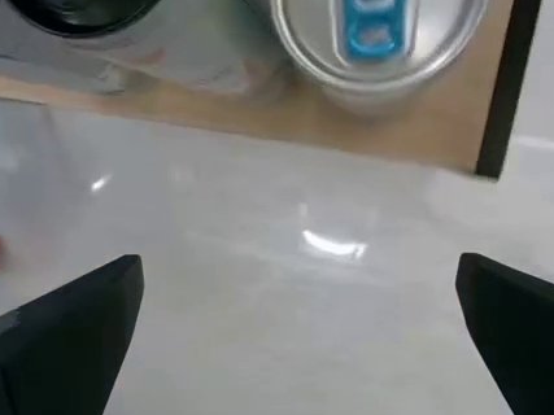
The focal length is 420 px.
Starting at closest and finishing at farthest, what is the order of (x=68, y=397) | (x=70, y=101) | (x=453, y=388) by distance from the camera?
(x=68, y=397) < (x=70, y=101) < (x=453, y=388)

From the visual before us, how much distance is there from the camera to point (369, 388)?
407 millimetres

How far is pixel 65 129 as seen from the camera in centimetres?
45.1

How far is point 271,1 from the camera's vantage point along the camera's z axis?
108 millimetres

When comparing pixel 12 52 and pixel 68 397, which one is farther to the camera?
pixel 12 52

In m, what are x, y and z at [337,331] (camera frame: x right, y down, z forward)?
(0.058, 0.119, 0.408)

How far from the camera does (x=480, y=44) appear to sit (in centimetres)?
21.9

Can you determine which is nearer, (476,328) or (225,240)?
(476,328)

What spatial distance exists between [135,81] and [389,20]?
0.209 m

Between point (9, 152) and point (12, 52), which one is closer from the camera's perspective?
point (12, 52)

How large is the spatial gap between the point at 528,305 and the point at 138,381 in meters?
0.466

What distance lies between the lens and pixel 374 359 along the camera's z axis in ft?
1.321

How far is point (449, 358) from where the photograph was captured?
38.7 cm

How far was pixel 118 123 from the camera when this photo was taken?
437 millimetres

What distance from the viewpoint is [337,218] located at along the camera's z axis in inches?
15.62

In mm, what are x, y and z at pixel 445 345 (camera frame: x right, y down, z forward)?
(153, 126, 387)

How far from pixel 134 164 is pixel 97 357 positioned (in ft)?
1.238

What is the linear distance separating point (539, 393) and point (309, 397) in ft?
1.227

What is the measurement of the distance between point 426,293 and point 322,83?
1.056ft

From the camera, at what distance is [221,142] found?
0.413m

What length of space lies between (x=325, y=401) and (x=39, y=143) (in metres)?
0.408

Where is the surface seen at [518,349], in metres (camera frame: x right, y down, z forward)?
(0.049, 0.029, 0.086)

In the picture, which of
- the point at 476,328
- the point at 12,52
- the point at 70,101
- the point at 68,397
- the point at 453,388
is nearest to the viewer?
the point at 68,397
